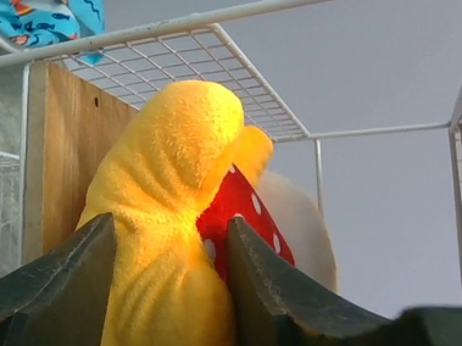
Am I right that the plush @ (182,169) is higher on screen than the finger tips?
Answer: yes
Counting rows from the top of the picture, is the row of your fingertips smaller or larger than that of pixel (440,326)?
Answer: smaller
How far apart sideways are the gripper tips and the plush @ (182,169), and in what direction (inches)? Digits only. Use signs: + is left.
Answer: -0.2
